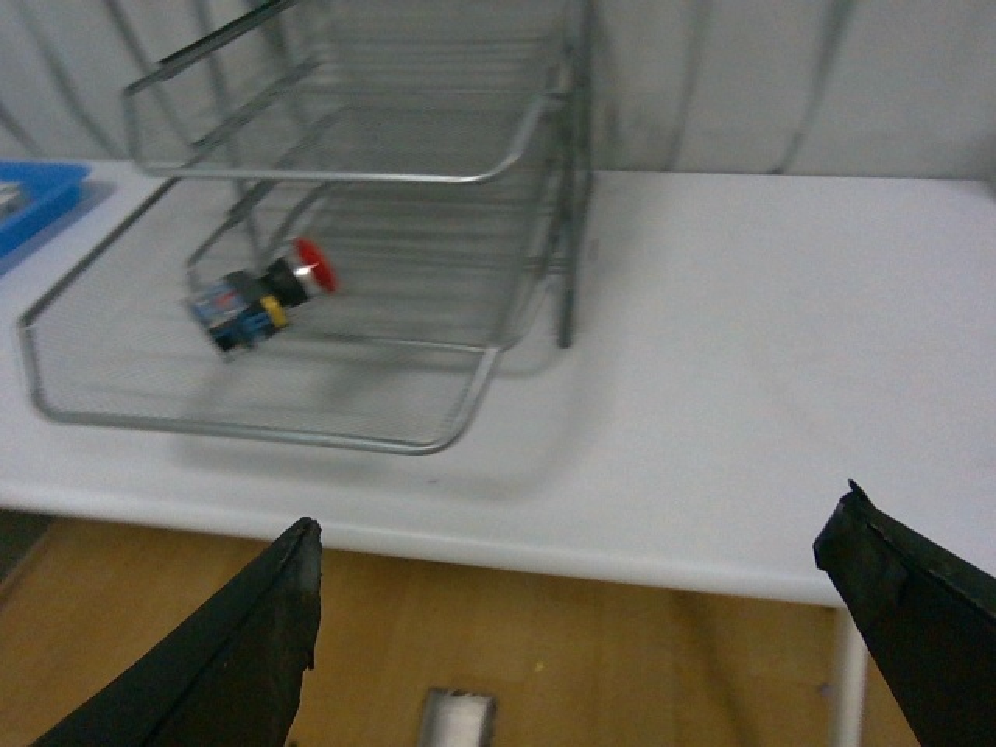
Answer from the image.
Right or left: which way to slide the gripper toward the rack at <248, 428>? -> Left.
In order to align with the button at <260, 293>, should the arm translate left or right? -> Left.
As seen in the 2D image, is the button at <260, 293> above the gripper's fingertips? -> Yes.
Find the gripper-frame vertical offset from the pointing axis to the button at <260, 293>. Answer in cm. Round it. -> 7 centimeters down.
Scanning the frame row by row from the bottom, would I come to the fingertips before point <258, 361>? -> Yes.
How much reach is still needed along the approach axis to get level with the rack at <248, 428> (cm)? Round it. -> 18 centimeters.
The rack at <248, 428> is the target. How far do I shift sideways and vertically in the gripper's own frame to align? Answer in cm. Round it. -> 13 centimeters left and 10 centimeters down.
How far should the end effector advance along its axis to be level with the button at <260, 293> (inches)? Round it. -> 10 inches.
